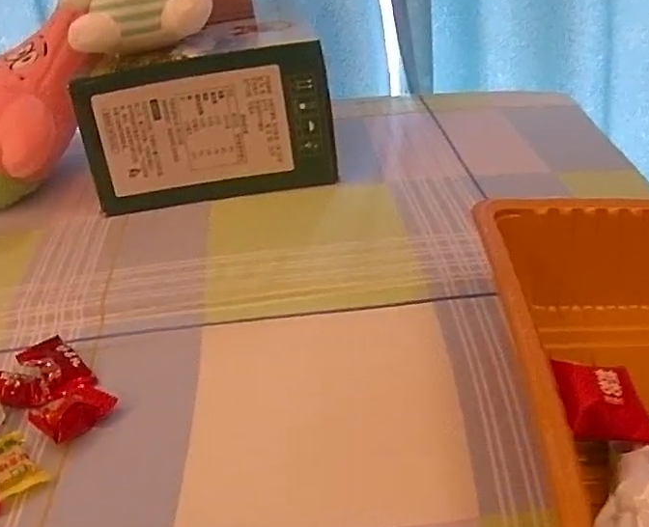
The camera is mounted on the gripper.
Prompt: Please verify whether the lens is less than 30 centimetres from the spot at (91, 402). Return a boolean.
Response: false

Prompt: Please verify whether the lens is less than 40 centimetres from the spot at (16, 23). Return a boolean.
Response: false

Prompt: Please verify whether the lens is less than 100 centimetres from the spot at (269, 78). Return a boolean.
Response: true

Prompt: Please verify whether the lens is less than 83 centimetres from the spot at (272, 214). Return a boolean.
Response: true

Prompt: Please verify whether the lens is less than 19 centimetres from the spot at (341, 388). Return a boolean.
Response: false

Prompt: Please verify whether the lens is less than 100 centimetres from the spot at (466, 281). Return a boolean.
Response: true

